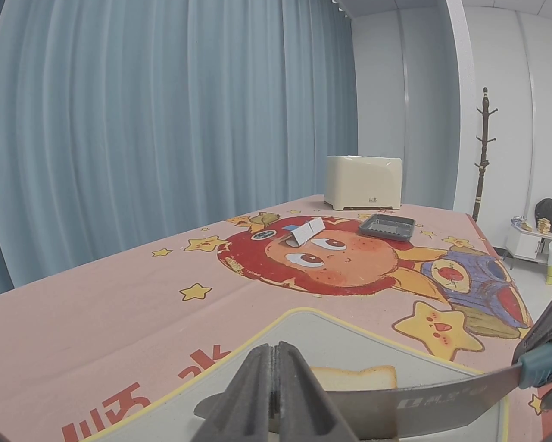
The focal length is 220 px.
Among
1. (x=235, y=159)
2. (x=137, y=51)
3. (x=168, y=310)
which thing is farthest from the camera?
(x=235, y=159)

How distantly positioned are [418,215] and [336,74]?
7.086 feet

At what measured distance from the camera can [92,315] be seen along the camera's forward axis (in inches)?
7.36

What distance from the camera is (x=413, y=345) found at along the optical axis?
157 mm

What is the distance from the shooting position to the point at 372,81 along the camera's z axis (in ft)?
8.018

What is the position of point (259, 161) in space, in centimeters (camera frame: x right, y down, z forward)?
(-10.3, -37.3, 137.8)

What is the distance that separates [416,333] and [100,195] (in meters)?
0.976

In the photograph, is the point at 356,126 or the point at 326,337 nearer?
the point at 326,337

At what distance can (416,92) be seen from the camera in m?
2.183

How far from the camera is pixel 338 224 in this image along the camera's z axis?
51.6 centimetres

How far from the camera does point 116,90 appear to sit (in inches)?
26.91

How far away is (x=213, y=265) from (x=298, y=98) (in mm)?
1669

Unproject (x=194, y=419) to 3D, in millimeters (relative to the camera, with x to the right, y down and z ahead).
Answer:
(-48, 120, 100)

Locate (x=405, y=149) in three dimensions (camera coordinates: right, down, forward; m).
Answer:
(1.552, -0.870, 2.425)

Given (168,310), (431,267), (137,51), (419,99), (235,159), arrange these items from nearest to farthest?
(168,310) < (431,267) < (137,51) < (235,159) < (419,99)

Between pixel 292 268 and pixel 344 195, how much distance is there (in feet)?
1.334

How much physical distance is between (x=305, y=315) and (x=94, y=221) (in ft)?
2.932

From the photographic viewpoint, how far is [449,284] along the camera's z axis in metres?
0.242

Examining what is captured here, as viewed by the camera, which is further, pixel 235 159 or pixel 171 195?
pixel 235 159

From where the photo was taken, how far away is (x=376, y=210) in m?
0.649

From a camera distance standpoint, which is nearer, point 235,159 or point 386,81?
point 235,159

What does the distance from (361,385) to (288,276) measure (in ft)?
0.587

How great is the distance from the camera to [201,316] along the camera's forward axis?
0.670ft
